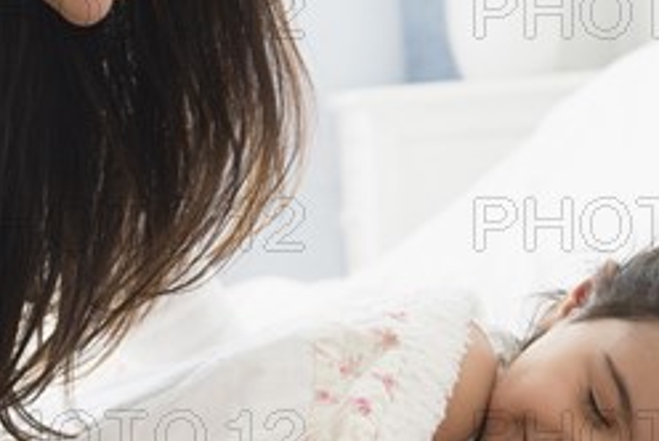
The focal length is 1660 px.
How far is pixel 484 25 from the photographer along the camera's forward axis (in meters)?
3.14

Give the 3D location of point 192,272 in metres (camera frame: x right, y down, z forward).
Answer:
(-0.11, 0.04, 1.37)

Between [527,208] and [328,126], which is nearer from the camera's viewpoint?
[527,208]

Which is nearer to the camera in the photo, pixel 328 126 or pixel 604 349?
pixel 604 349

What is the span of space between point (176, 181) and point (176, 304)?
214 millimetres

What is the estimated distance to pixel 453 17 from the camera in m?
3.19

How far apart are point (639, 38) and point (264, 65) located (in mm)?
2203

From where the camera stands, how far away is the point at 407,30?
3662 millimetres

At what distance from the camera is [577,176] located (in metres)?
2.07

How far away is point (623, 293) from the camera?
1.29m

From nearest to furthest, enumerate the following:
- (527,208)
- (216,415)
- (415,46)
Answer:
(216,415) → (527,208) → (415,46)

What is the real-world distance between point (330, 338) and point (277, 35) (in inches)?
10.4

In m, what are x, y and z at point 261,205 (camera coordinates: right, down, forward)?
(-0.05, -0.01, 1.30)

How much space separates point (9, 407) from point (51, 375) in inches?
1.6

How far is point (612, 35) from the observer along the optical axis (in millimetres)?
3448

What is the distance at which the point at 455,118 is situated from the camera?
9.71ft

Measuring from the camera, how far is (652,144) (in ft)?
6.65

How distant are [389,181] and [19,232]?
1781mm

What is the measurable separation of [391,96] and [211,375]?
1816mm

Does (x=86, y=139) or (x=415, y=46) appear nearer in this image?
(x=86, y=139)

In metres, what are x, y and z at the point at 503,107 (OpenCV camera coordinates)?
(0.30, -0.20, 2.97)

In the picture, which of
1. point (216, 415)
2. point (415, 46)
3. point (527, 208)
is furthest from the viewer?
point (415, 46)

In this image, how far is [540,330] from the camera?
136cm
